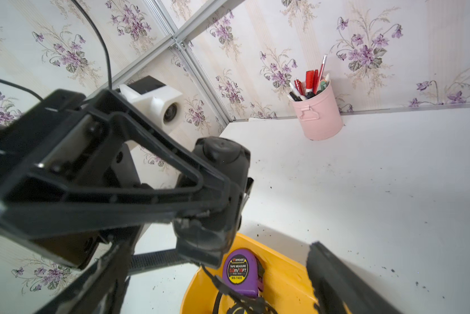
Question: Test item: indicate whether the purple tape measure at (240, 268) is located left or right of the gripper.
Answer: right

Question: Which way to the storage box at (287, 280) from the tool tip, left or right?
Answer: right

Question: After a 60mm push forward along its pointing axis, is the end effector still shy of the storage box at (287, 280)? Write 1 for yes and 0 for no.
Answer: 1

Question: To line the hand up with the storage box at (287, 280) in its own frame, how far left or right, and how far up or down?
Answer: 115mm right and 229mm down

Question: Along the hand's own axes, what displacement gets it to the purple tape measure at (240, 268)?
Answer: 43mm right, 234mm down and 139mm forward

